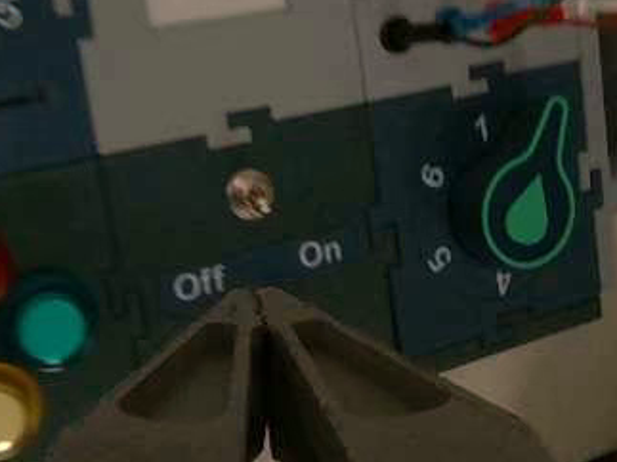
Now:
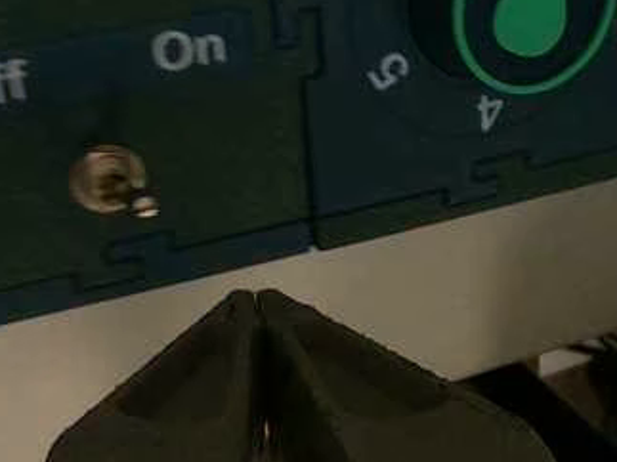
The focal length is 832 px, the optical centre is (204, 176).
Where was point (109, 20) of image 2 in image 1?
[273, 237]
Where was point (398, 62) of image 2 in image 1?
[445, 252]
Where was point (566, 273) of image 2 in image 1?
[559, 408]
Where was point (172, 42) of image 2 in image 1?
[310, 249]
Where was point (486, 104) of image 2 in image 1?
[501, 276]
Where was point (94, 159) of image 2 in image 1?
hidden
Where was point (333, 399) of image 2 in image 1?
on the gripper
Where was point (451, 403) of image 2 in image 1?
on the gripper
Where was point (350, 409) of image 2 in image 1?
on the gripper
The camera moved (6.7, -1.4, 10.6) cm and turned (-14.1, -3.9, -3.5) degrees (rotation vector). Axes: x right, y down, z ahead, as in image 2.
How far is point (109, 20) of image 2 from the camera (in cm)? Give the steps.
Match in image 1: (273, 237)
Lens distortion: small
Without the rotation = (273, 237) rotated by (14.1, 3.9, 3.5) degrees = (334, 36)
Disparity in x = 334 - 109 = 225 px
Pixels from centre = 334 - 204 = 130 px
Depth = (focal length * move right - pixels from centre * move ahead) / disparity = (832 * 6.7 - 130 * 10.6) / 225 = (5574.4 - 1378) / 225 = 4196.4 / 225 = 18.7 cm
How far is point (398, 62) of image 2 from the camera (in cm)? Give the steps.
Match in image 1: (445, 252)
Lens distortion: small
Without the rotation = (445, 252) rotated by (14.1, 3.9, 3.5) degrees = (511, 62)
Disparity in x = 511 - 398 = 113 px
Pixels from centre = 511 - 204 = 307 px
Depth = (focal length * move right - pixels from centre * move ahead) / disparity = (832 * 6.7 - 307 * 10.6) / 113 = (5574.4 - 3254.2) / 113 = 2320.2 / 113 = 20.5 cm
